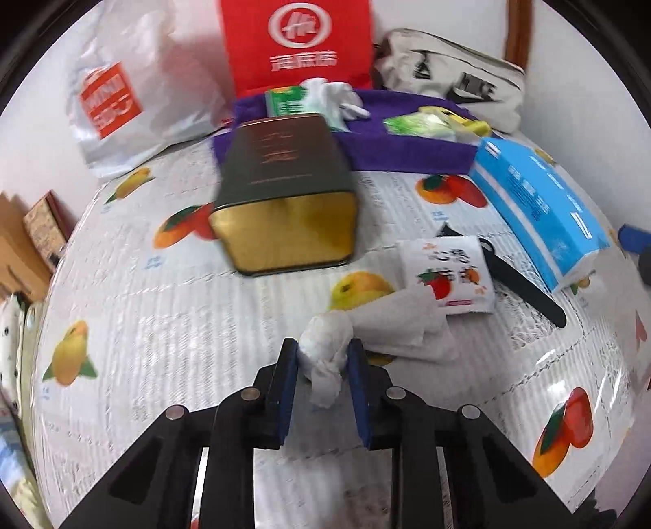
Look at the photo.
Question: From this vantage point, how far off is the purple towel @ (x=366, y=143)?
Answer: 20.3 centimetres

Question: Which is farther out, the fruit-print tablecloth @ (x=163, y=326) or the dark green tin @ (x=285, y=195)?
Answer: the fruit-print tablecloth

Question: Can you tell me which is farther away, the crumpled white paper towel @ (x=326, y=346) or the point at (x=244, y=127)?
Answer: the point at (x=244, y=127)

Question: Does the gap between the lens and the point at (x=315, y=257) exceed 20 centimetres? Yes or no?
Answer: no

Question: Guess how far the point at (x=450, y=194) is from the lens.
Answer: 21.0 centimetres

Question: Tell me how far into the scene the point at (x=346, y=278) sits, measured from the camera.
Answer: 16.1 centimetres

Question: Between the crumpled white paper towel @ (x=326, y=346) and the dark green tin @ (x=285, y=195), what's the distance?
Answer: 7.3 centimetres

